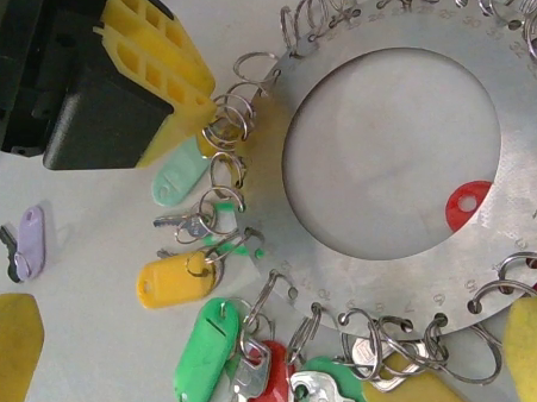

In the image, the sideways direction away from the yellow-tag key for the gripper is right.
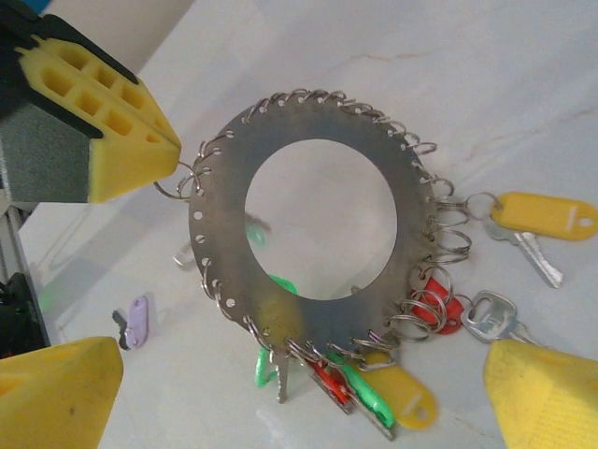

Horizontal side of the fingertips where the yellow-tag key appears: right
